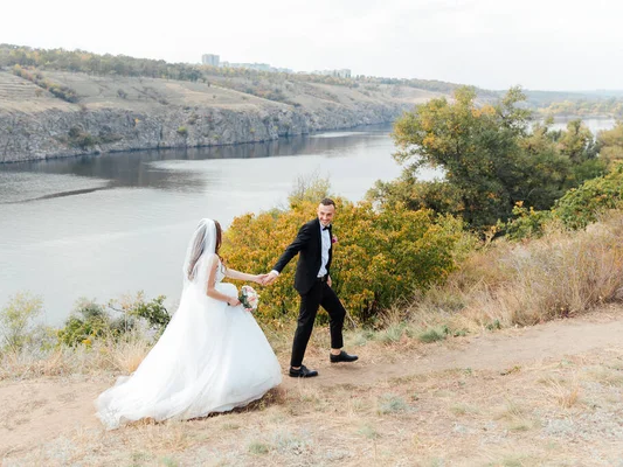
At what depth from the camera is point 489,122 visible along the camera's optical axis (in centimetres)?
2895

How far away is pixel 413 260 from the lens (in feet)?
34.2

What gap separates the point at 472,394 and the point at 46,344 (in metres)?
9.49

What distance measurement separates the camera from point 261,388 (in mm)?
5262

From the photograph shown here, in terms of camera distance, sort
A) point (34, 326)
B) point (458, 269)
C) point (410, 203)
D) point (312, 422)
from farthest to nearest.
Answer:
1. point (410, 203)
2. point (34, 326)
3. point (458, 269)
4. point (312, 422)

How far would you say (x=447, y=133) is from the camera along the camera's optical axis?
89.1 feet

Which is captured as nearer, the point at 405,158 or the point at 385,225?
the point at 385,225

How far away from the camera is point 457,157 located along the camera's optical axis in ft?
90.0

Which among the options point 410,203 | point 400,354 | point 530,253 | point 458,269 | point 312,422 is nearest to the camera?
point 312,422

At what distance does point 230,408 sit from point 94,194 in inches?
2076

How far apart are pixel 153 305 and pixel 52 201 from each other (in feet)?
122

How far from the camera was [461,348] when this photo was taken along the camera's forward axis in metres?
6.61

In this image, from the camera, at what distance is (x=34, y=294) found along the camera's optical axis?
90.1 ft

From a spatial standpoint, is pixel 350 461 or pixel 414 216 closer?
pixel 350 461

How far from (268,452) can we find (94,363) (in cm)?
332

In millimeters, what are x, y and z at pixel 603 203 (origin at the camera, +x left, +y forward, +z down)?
(-7256, 14494, -740)

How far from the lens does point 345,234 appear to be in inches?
400

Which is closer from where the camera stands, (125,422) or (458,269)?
(125,422)

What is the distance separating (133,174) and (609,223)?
6384 cm

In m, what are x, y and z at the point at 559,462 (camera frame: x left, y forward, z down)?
(-1.54, 3.63, 1.43)

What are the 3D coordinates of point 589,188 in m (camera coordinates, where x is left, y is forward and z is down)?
(-7.31, 15.32, -1.18)

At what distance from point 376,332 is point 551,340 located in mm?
2200

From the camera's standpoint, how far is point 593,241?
8.91 meters
